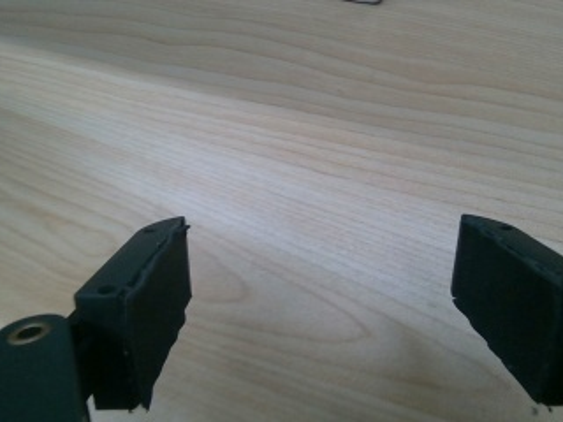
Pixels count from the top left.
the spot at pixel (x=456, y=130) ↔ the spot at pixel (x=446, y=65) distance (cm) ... 4.5
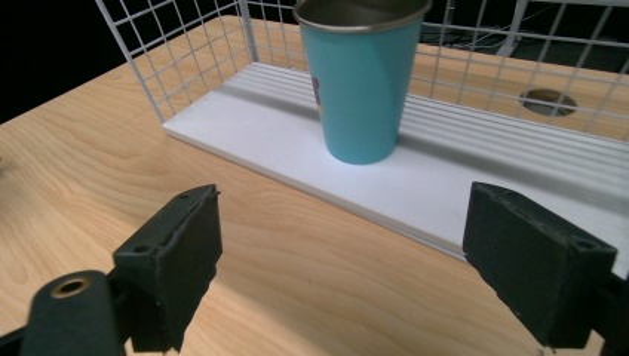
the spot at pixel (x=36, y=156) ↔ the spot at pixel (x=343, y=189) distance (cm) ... 32.8
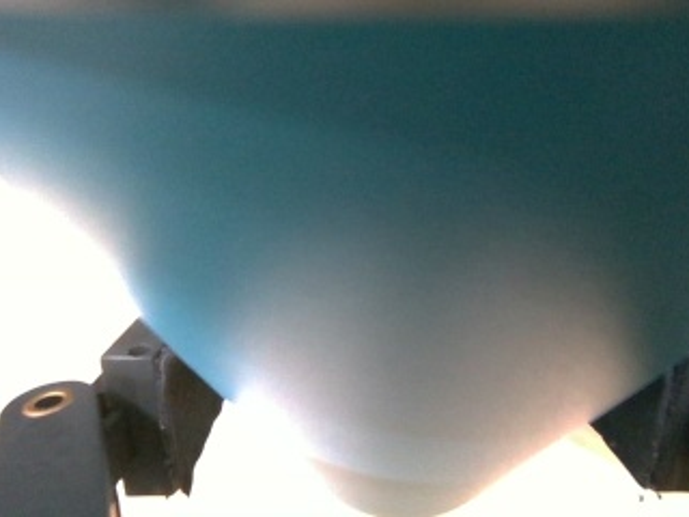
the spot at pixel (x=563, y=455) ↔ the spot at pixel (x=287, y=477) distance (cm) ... 9.7
